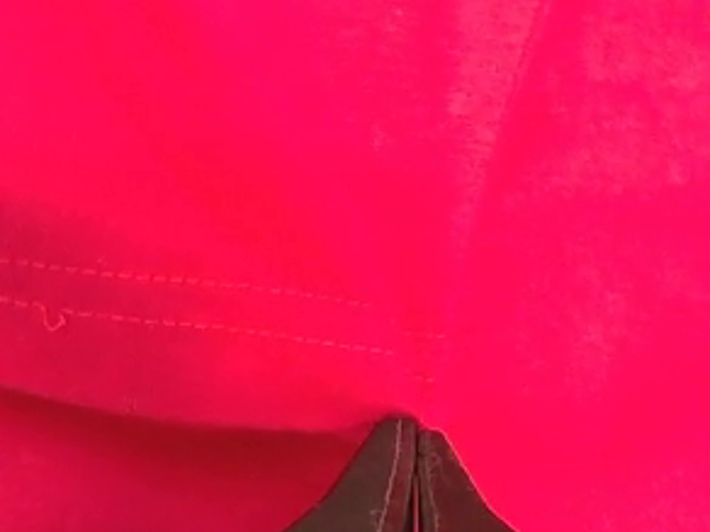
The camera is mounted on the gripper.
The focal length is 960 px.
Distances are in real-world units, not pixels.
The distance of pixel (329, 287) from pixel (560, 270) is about 39 mm.
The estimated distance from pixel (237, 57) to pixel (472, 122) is 39 mm.
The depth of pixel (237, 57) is 154 mm.
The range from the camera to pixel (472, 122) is 157 mm.
